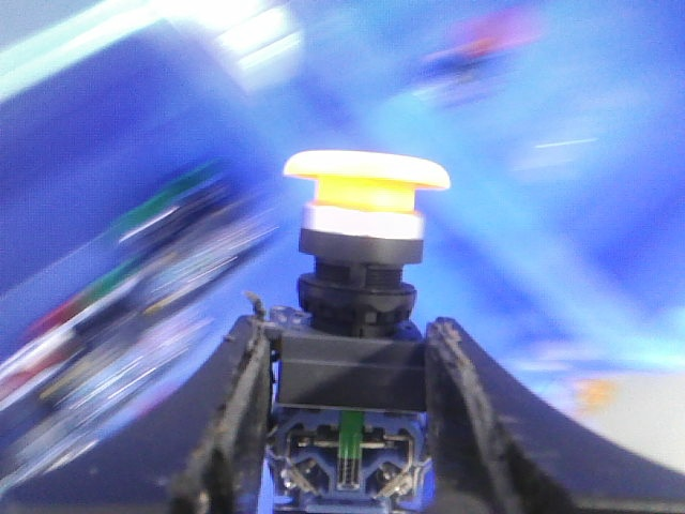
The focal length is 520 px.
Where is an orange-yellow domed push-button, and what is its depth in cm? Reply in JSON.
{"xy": [362, 181], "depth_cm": 9.9}
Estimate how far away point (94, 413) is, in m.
0.331
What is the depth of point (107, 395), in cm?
33.5
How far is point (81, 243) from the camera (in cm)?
38.7
